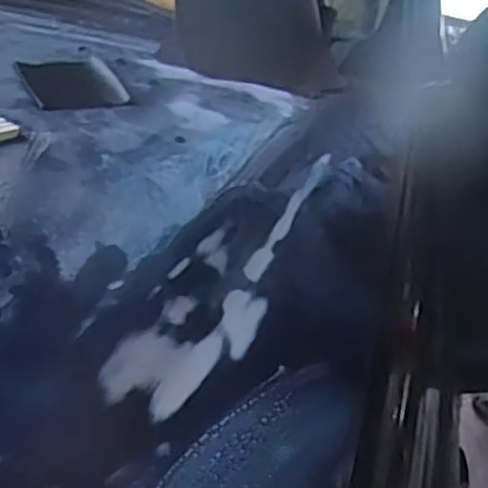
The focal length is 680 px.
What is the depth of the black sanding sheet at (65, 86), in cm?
87.9
